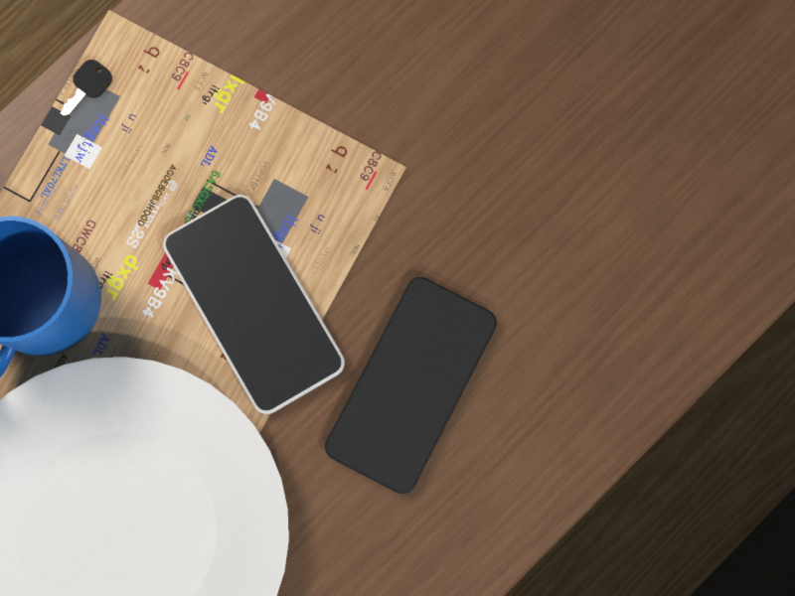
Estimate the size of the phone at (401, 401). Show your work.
True span ≈ 14.8 cm
Endpoints: (364, 475), (457, 294)
Span in pixels = √((457 - 364)² + (475 - 294)²) = 203 px
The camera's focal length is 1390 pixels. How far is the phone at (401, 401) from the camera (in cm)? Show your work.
Depth = focal length · true span / span in pixels = 1390 · 14.8 / 203 = 101.3 cm
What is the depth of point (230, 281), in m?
1.014
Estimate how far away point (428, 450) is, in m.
1.001
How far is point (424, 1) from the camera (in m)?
1.055
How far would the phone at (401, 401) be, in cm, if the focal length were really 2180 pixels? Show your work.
Depth = focal length · true span / span in pixels = 2180 · 14.8 / 203 = 158.9 cm
